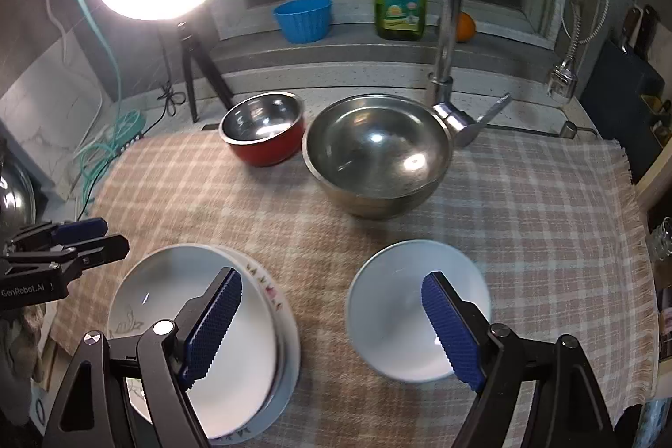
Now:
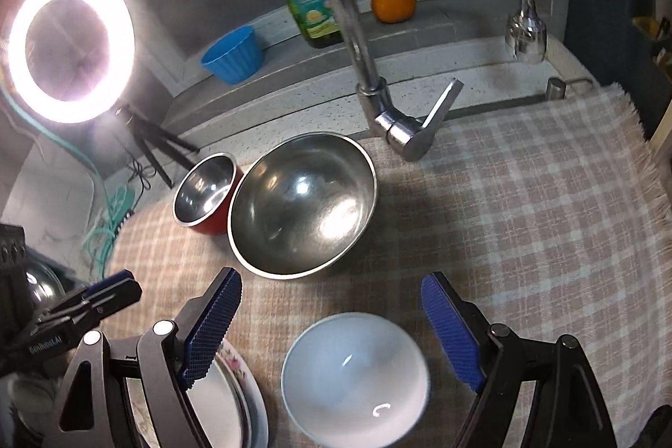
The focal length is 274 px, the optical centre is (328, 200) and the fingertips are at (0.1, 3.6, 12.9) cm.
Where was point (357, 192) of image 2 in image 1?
[425, 154]
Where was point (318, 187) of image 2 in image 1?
[390, 140]
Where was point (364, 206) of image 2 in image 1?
[431, 165]
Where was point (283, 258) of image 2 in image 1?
[350, 189]
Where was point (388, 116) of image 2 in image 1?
[446, 107]
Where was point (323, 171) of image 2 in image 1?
[397, 129]
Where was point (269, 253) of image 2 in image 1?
[337, 181]
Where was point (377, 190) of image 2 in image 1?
[449, 156]
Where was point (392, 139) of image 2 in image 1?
[447, 125]
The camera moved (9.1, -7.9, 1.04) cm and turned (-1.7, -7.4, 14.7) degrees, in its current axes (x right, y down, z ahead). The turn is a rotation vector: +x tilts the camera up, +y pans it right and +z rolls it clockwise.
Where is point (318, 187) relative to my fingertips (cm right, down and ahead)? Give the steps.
In image 1: (390, 140)
Lens distortion: small
With the camera's turn undone = (390, 140) rotated by (1.7, 7.4, -14.7) degrees = (409, 110)
Parallax in x = 409 − 318 = 91 px
Pixels from centre = 409 − 328 = 81 px
Depth = (focal length × move right − pixels from centre × move ahead) / parallax = (274 × 9.1 − 81 × 1.04) / 91 = (2493.4 − 84.24) / 91 = 2409.16 / 91 = 26.5 cm
Right of the camera = (x − centre x) × depth / focal length = (318 − 328) × 26.5 / 274 = -1.0 cm
Down from the camera = (y − centre y) × depth / focal length = (187 − 200) × 26.5 / 274 = -1.3 cm
From the fingertips = (right, down, depth) − fingertips = (-1.0, -1.3, 26.5) − (0.1, 3.6, 12.9) = (-1.1, -4.9, 13.6) cm
Is that point where the fingertips would close? no
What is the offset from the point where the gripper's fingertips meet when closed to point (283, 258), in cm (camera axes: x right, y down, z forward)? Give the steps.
In image 1: (350, 189)
Lens distortion: small
With the camera's turn undone = (350, 189) rotated by (1.7, 7.4, -14.7) degrees = (381, 171)
Parallax in x = 381 − 283 = 98 px
Pixels from centre = 381 − 328 = 53 px
Depth = (focal length × move right − pixels from centre × move ahead) / parallax = (274 × 9.1 − 53 × 1.04) / 98 = (2493.4 − 55.12) / 98 = 2438.28 / 98 = 24.9 cm
Right of the camera ≈ -4.2 cm
Down from the camera ≈ 5.4 cm
From the fingertips = (right, down, depth) − fingertips = (-4.2, 5.4, 24.9) − (0.1, 3.6, 12.9) = (-4.3, 1.8, 12.0) cm
Is that point where the fingertips would close? no
